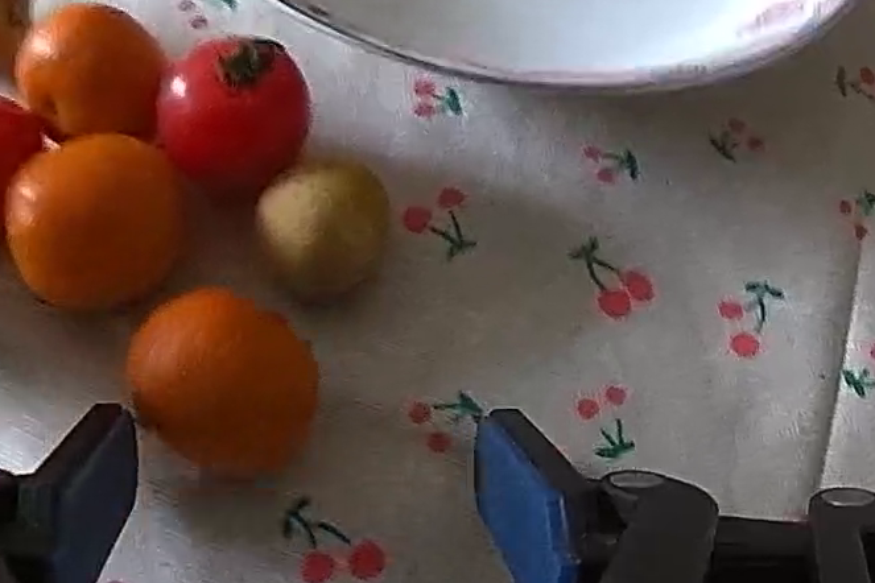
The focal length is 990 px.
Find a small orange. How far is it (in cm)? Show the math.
Location: (222, 376)
Edges: (130, 340), (311, 426)
Apparent span = √((311 - 130)² + (426 - 340)²) = 200 px
True span ≈ 3.2 cm
Depth = focal length × true span / apparent span = 990 × 3.2 / 200 = 15.8 cm
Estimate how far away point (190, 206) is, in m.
0.194
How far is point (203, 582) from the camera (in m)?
0.159
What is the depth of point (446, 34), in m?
0.207
